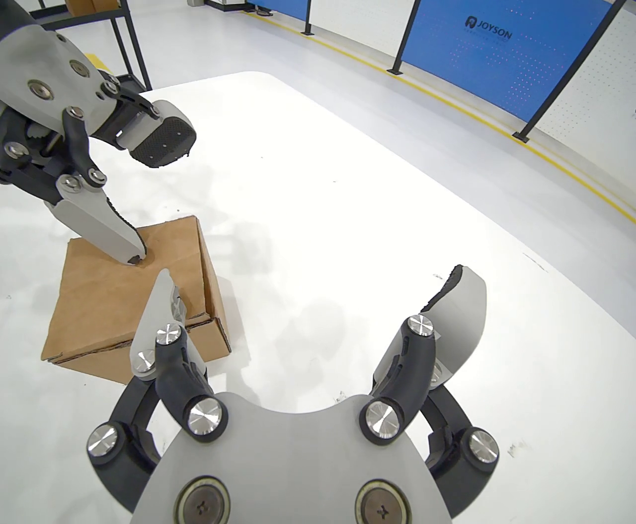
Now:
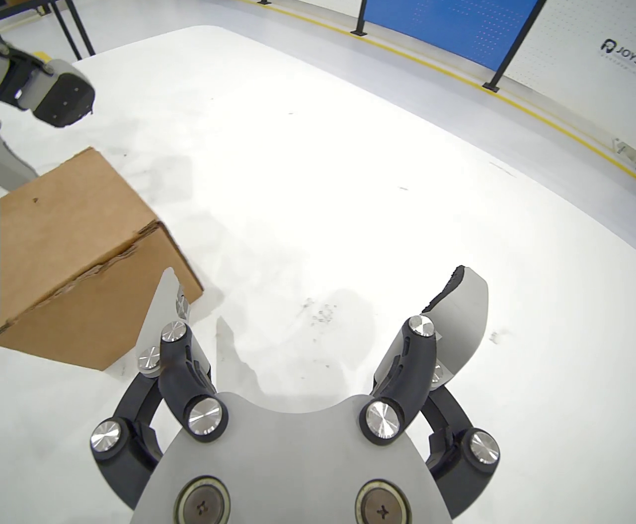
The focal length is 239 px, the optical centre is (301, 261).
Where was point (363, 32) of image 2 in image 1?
[399, 71]
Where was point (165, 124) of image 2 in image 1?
[219, 174]
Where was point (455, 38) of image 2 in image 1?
[489, 86]
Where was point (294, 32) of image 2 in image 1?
[334, 65]
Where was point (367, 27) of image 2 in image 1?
[404, 67]
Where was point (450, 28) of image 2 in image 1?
[486, 76]
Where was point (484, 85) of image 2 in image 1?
[514, 134]
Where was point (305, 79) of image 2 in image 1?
[352, 139]
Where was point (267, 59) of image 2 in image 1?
[317, 114]
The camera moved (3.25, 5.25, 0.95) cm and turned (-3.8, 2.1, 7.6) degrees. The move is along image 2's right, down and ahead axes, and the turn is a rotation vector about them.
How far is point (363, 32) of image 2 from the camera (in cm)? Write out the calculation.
Same point in image 1: (399, 71)
Lens distortion: too large to triangulate
Depth ≈ 212.5 cm
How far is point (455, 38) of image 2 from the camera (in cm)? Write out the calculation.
Same point in image 1: (489, 86)
Lens distortion: too large to triangulate
Depth ≈ 170.0 cm
